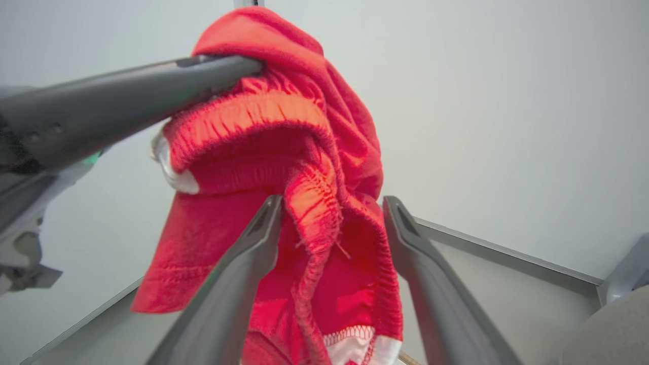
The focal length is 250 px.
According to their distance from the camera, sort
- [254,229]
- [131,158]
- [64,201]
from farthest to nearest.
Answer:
[131,158] > [64,201] > [254,229]

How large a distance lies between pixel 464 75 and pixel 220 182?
54.5cm

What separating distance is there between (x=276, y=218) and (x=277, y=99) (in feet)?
0.149

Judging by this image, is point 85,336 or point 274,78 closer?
point 274,78

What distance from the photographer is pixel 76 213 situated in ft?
1.433

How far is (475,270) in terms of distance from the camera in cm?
64.7

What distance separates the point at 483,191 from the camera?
0.571 meters

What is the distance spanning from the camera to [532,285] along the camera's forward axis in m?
0.600

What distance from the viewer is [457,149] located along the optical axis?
0.562 metres

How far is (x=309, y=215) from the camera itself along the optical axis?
0.309 ft

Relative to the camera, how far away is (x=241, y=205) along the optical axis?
115mm

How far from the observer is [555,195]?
0.495 m

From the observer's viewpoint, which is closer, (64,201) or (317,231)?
(317,231)

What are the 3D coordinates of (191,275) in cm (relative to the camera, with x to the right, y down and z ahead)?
(-5.9, 4.1, 11.0)

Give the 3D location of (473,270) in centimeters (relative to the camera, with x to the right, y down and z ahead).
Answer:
(39.2, 23.3, 64.5)

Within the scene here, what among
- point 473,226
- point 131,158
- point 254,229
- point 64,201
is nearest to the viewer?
point 254,229

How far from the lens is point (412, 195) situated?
67.9 centimetres

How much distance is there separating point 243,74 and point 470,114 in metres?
0.550

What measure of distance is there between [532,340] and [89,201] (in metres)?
0.916

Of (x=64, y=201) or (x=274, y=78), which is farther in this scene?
(x=64, y=201)

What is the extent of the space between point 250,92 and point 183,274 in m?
0.083

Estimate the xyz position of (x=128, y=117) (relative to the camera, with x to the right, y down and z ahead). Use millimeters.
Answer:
(-60, -20, 75)

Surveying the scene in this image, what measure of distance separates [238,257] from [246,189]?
4.1 centimetres
